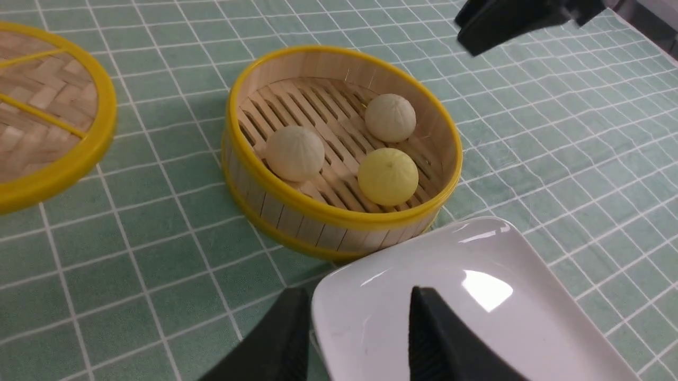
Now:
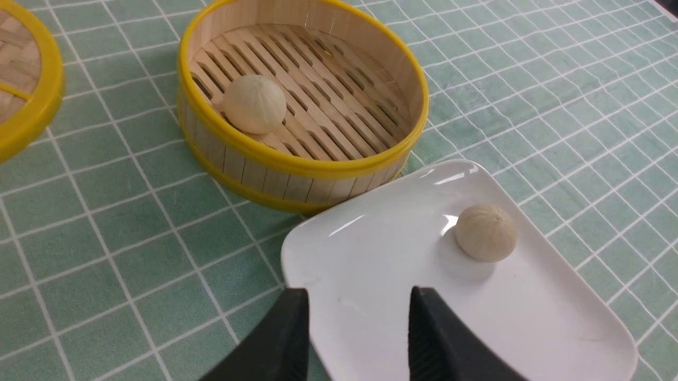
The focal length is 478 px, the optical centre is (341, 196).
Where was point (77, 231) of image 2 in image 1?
[118, 267]
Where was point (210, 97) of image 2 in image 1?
[252, 144]
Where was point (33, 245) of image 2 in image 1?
[76, 279]
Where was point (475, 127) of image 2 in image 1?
[505, 184]
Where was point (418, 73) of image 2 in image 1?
[451, 130]
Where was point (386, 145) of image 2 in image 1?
[419, 199]
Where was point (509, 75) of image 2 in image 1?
[541, 134]
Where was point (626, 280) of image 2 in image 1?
[657, 350]
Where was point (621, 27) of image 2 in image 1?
[654, 91]
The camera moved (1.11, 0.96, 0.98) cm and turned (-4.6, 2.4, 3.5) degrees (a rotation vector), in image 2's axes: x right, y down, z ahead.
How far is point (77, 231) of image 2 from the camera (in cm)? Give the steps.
Match in image 1: (118, 267)
Lens distortion: small
Corrected for the turn = (118, 267) rotated by (4.6, -2.4, -3.5) degrees = (99, 243)
Disparity in x = 99 - 77 = 22 px
Pixels from centre = 99 - 341 = -242 px
Depth = (focal length * move right - pixels from centre * move ahead) / disparity = (478 * 1.11 - (-242) * 0.98) / 22 = (530.58 - (-237.16)) / 22 = 767.74 / 22 = 34.9 cm
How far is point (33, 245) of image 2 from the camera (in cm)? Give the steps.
Match in image 1: (76, 279)
Lens distortion: small
Corrected for the turn = (76, 279) rotated by (4.6, -2.4, -3.5) degrees = (57, 258)
Disparity in x = 57 - 33 = 24 px
Pixels from centre = 57 - 341 = -284 px
Depth = (focal length * move right - pixels from centre * move ahead) / disparity = (478 * 1.11 - (-284) * 0.98) / 24 = (530.58 - (-278.32)) / 24 = 808.9 / 24 = 33.7 cm
